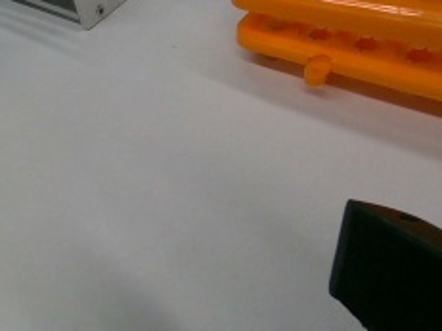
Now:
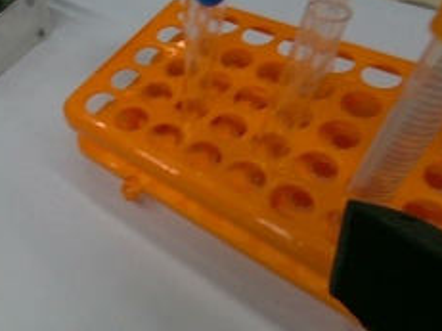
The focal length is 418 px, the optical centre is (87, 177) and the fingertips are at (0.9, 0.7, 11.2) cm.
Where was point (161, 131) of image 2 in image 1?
out of view
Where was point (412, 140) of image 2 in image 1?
out of view
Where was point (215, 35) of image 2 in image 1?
out of view
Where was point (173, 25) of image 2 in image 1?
out of view
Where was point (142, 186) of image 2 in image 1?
[332, 65]
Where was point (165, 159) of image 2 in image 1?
[390, 3]
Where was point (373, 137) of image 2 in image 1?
out of view
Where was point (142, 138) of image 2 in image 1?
out of view
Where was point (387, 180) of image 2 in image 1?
out of view
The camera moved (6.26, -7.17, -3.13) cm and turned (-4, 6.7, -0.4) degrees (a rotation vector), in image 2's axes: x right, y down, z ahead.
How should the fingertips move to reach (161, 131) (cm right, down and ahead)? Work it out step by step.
In image 1: out of view, so can't triangulate
Depth by eye ≈ 22.0 cm
Right of the camera = (x - centre x) * depth / focal length = (161 - 87) * 22.0 / 418 = 3.9 cm
Down from the camera = (y - centre y) * depth / focal length = (131 - 177) * 22.0 / 418 = -2.4 cm
From the fingertips = (right, down, depth) - fingertips = (3.9, -2.4, 22.0) - (0.9, 0.7, 11.2) = (3.0, -3.1, 10.8) cm
Between the fingers? no
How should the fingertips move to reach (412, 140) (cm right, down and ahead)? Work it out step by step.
In image 1: out of view, so can't triangulate
Depth by eye ≈ 14.5 cm
Right of the camera = (x - centre x) * depth / focal length = (412 - 87) * 14.5 / 418 = 11.3 cm
Down from the camera = (y - centre y) * depth / focal length = (140 - 177) * 14.5 / 418 = -1.3 cm
From the fingertips = (right, down, depth) - fingertips = (11.3, -1.3, 14.5) - (0.9, 0.7, 11.2) = (10.4, -2.0, 3.3) cm
Between the fingers? no
